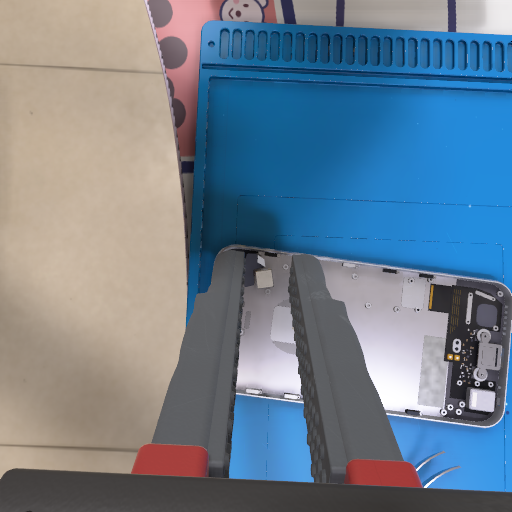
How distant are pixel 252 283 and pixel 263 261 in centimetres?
1.2

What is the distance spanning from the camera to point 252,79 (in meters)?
0.20

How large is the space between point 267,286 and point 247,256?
0.02 metres

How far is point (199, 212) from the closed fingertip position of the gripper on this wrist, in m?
0.05

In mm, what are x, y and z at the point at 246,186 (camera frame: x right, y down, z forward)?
(-5, -34, 201)

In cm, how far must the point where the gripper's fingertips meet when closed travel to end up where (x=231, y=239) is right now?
3.8

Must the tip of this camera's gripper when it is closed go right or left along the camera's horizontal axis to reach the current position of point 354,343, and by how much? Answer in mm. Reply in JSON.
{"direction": "right", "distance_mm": 22}

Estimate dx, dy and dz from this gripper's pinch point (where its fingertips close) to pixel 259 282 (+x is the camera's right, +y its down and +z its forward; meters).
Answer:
(-0.003, 0.006, 0.023)

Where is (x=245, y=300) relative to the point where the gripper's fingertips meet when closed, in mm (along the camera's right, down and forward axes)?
(-10, 15, 28)

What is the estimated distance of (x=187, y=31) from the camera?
0.21 meters

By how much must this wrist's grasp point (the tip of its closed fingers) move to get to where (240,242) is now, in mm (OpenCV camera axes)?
(-12, -13, 31)

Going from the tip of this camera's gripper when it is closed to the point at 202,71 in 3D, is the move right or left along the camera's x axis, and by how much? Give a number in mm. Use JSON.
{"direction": "left", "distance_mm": 31}

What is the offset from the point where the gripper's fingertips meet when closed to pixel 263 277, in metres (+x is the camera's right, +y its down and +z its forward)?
(-0.001, 0.004, 0.023)

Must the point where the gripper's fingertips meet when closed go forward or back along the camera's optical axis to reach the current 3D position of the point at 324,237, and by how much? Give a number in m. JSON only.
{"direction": "forward", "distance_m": 0.033}

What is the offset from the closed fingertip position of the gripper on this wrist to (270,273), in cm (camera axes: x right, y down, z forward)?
(0.2, 0.2, 2.4)

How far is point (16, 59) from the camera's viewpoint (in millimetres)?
665

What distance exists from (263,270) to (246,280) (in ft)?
0.03

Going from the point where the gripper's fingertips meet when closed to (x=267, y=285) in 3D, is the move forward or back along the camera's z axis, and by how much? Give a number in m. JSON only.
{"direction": "forward", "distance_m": 0.024}

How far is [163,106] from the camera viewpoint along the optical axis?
663 mm

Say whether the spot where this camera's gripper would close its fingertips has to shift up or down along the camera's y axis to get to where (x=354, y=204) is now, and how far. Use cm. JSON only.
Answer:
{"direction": "up", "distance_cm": 3.2}
